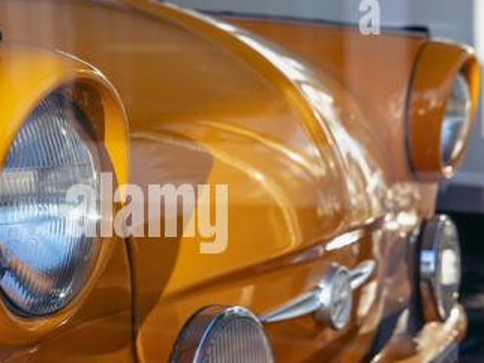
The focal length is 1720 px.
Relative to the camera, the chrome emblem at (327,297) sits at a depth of 5.9 feet.
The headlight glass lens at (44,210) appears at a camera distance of 4.4 feet.
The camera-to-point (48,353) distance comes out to 4.7 feet.
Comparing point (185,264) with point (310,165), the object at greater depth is point (310,165).
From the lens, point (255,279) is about 5.6 feet away.
